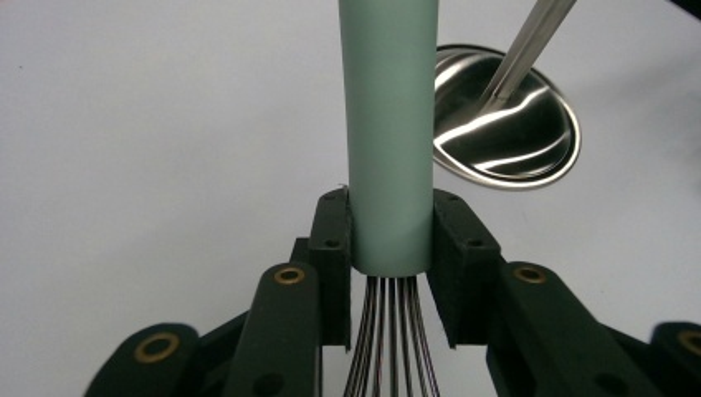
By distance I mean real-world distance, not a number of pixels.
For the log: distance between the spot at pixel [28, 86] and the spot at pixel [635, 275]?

approximately 41.0 centimeters

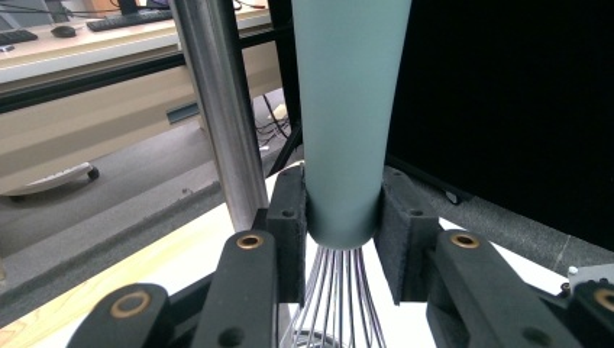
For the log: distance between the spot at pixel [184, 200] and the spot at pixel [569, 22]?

approximately 156.8 centimeters

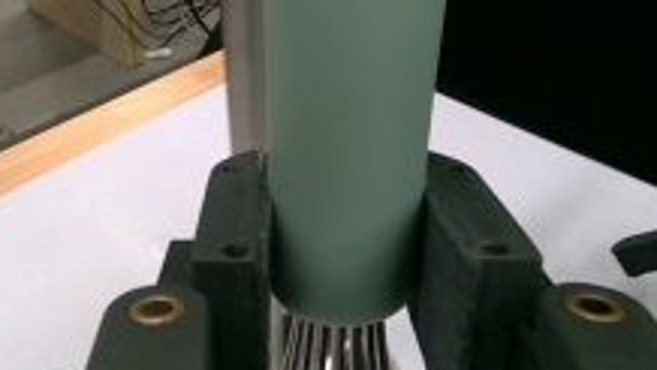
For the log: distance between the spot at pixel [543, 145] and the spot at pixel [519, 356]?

approximately 48.3 centimeters

